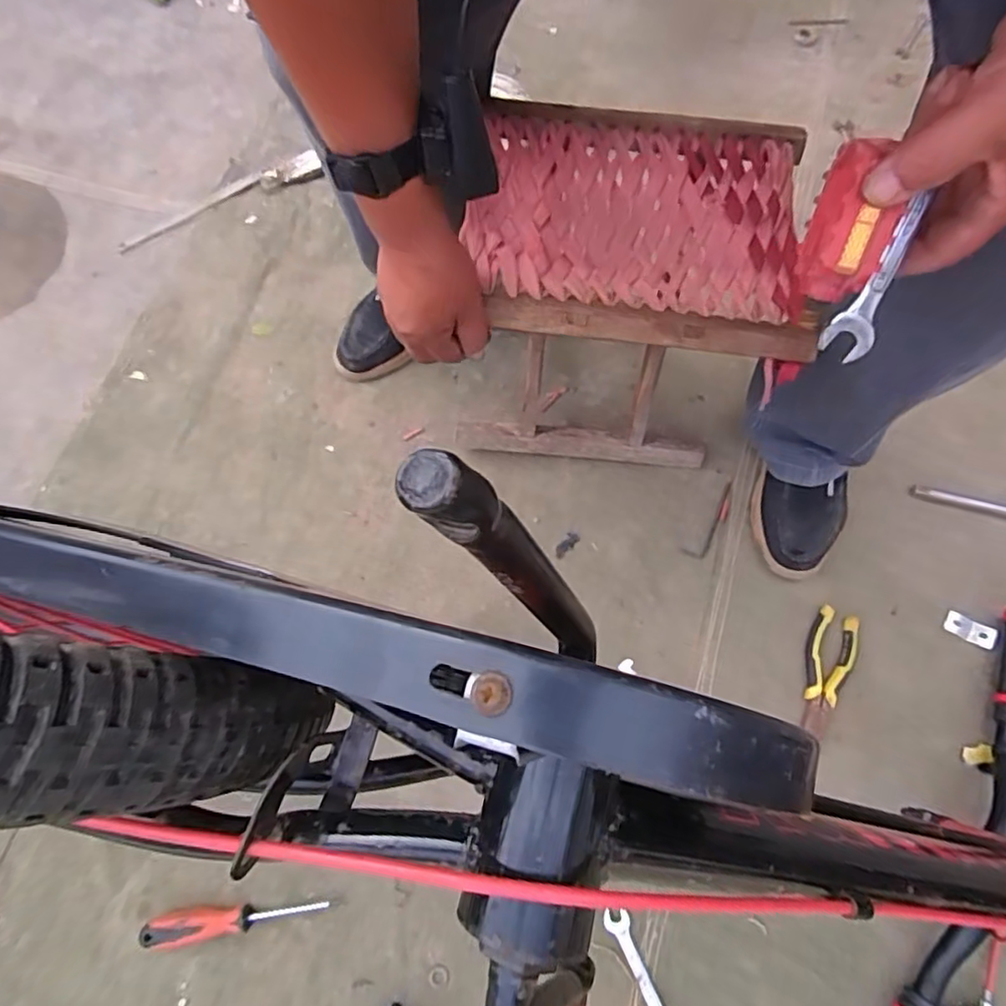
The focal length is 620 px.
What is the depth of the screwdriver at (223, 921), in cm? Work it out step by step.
Edge pixels: (138, 943), (329, 900)
True span parallel to the image plane ≈ 20.5 cm
Apparent span = √((329 − 138)² + (943 − 900)²) = 196 px
Distance from the camera = focal length × true span / apparent span = 620 × 20.5 / 196 = 64.8 cm
